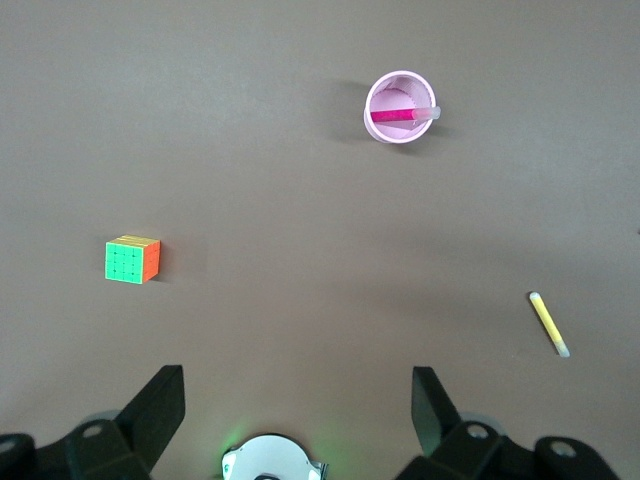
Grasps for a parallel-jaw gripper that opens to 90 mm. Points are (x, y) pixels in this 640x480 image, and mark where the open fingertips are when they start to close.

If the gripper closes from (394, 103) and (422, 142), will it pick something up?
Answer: Yes

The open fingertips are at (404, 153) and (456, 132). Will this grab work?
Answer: No

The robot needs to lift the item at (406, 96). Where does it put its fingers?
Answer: [[396, 124], [449, 106]]

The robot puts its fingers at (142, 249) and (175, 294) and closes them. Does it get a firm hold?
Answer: No

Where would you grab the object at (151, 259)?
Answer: [[115, 237], [151, 281]]

